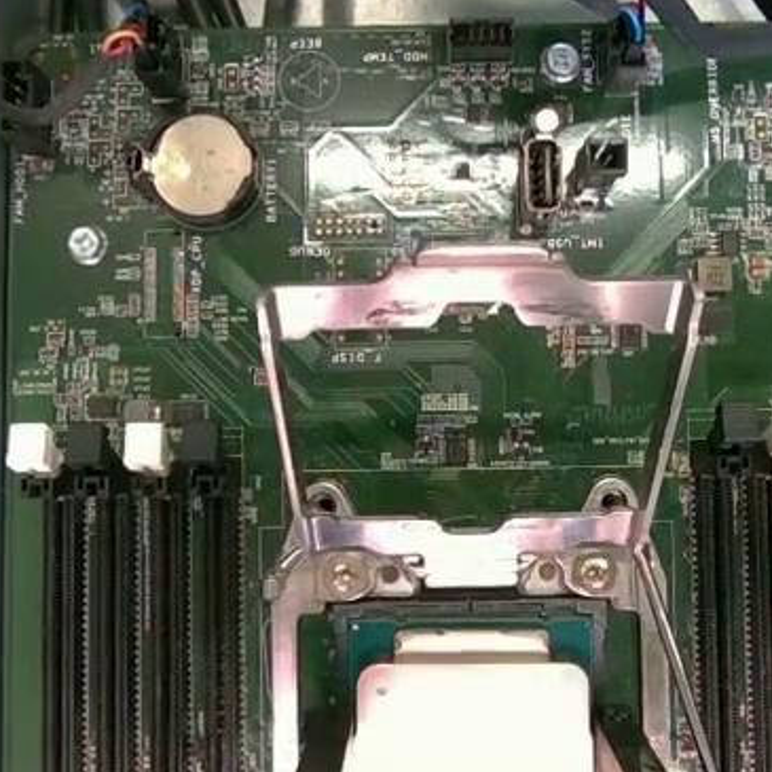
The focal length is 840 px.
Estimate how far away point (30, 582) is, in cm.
16.0
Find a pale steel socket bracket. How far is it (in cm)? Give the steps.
Pixel: (345, 559)
Opposite edges: (292, 517), (654, 506)
Size in the image = √((654 - 292)² + (517 - 506)²) = 362 px
True size ≈ 6.8 cm
Depth = focal length · true size / size in the image = 840 · 6.8 / 362 = 15.8 cm
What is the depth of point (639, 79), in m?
0.164
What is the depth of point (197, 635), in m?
0.159
